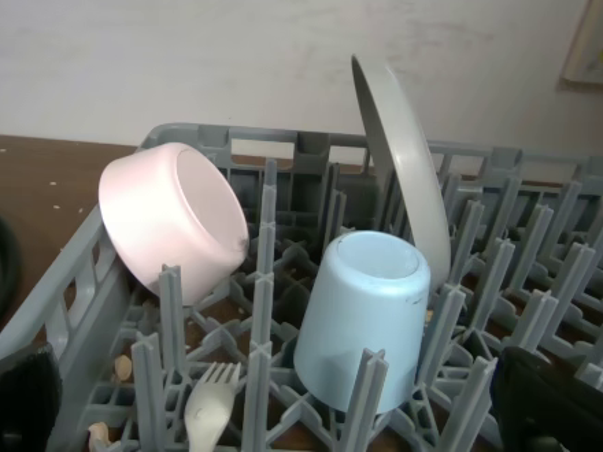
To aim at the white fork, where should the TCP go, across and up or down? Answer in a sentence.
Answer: To center the white fork on the tool axis, the gripper moves 3.3 centimeters to the left and 12.8 centimeters down.
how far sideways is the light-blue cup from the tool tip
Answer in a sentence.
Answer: The horizontal offset in the image from the tool tip to the light-blue cup is 4.7 centimeters to the right.
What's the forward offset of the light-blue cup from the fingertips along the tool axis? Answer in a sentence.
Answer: Along the gripper's pointing direction, the light-blue cup lies ahead of the fingertips by 11.0 centimeters.
